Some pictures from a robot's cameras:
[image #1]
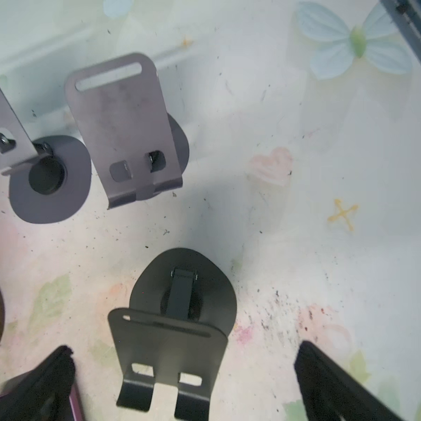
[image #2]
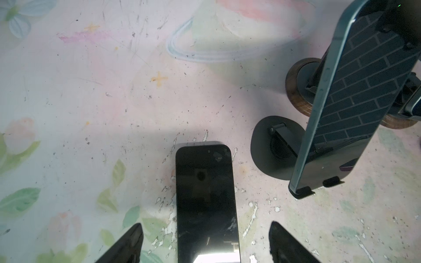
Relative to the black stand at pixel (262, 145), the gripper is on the left.
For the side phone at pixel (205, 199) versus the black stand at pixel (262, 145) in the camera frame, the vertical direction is down.
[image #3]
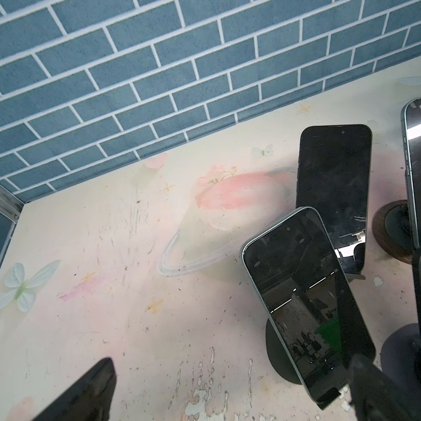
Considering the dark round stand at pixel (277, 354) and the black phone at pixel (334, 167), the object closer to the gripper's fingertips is the dark round stand.
